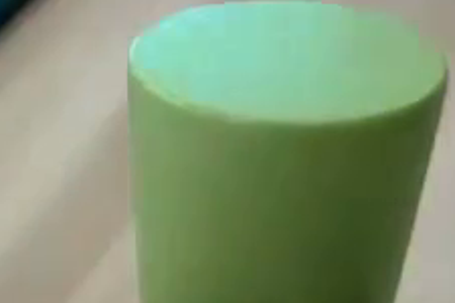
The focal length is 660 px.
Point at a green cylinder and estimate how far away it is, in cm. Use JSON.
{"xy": [284, 87], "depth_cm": 5.8}
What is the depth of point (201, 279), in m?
0.065
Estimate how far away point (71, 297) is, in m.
0.291
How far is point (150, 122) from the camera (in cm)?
6.0
